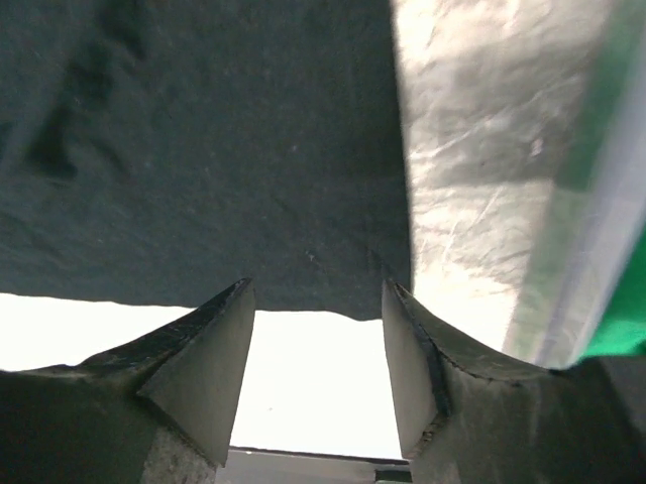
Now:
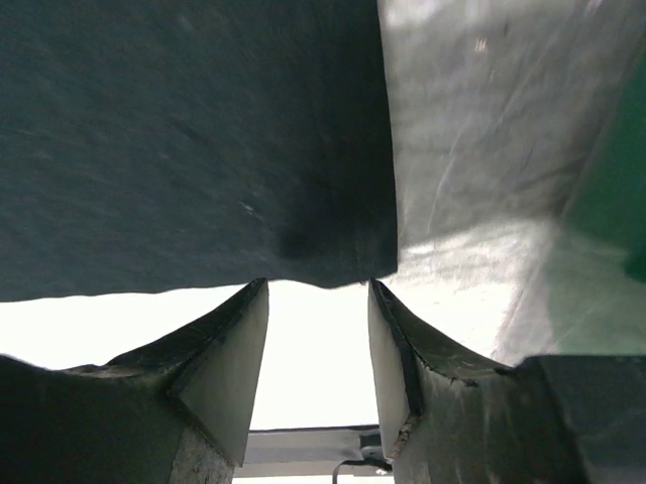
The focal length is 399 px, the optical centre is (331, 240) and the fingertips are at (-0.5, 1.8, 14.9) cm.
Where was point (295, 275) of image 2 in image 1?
[336, 307]
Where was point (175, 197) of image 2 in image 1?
[264, 244]
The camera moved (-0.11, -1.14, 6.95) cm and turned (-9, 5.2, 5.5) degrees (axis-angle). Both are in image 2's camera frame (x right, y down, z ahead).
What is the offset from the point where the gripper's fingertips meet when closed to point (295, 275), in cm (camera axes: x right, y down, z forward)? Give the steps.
Same point in image 1: (336, 307)
Lens distortion: small
With the camera's turn undone = (336, 307) rotated by (9, -5.2, -5.5) degrees = (303, 245)
Disparity in y = 245 - 275 = -30 px
Pixels from centre = 245 - 240 = 5 px
Depth = (focal length * move down - pixels from centre * move ahead) / disparity = (399 * (-1.14) - 5 * 6.95) / (-30) = (-454.86 - 34.75) / (-30) = -489.61 / (-30) = 16.3 cm
Right of the camera = (x - centre x) * depth / focal length = (295 - 331) * 16.3 / 399 = -1.5 cm
Down from the camera = (y - centre y) * depth / focal length = (275 - 240) * 16.3 / 399 = 1.4 cm
From the fingertips = (right, down, depth) - fingertips = (-1.5, 1.4, 16.3) - (-0.5, 1.8, 14.9) = (-1.0, -0.4, 1.4) cm
Would closing now pinch that exact spot? maybe
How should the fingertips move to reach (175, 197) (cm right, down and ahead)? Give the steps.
Same point in image 1: (264, 244)
Lens distortion: small
With the camera's turn undone = (264, 244) rotated by (9, -5.2, -5.5) degrees = (223, 189)
Disparity in x = 223 - 175 = 48 px
Pixels from centre = 223 - 331 = -108 px
Depth = (focal length * move right - pixels from centre * move ahead) / disparity = (399 * (-0.11) - (-108) * 6.95) / 48 = (-43.89 - (-750.6)) / 48 = 706.71 / 48 = 14.7 cm
Right of the camera = (x - centre x) * depth / focal length = (175 - 331) * 14.7 / 399 = -5.7 cm
Down from the camera = (y - centre y) * depth / focal length = (197 - 240) * 14.7 / 399 = -1.6 cm
From the fingertips = (right, down, depth) - fingertips = (-5.7, -1.6, 14.7) - (-0.5, 1.8, 14.9) = (-5.2, -3.4, -0.2) cm
Would closing now pinch that exact spot? no
